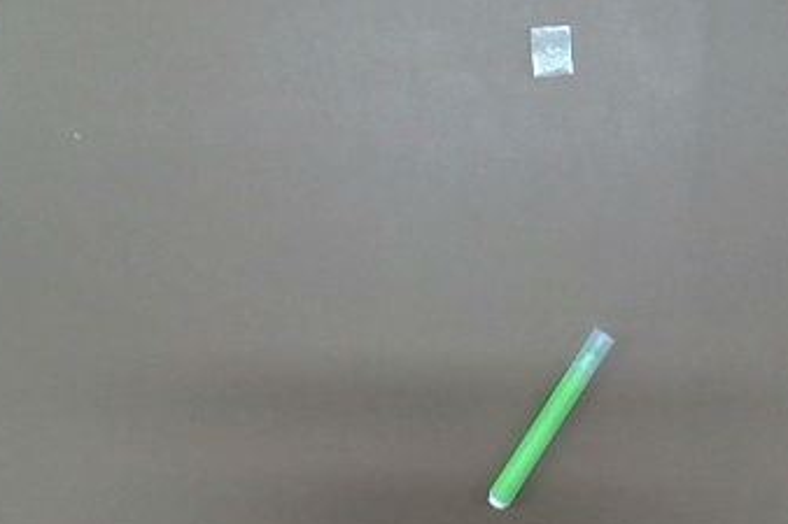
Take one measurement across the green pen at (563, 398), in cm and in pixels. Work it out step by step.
Real size ≈ 13.0 cm
Opposite edges: (494, 507), (605, 334)
Apparent size = √((605 − 494)² + (507 − 334)²) = 206 px
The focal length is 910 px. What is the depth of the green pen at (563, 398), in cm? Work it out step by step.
Distance = focal length × real size / apparent size = 910 × 13.0 / 206 = 57.4 cm
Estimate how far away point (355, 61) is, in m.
0.55
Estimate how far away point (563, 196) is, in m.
0.56
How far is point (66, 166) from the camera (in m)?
0.57
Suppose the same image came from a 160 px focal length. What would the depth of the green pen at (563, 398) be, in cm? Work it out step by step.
Distance = focal length × real size / apparent size = 160 × 13.0 / 206 = 10.1 cm
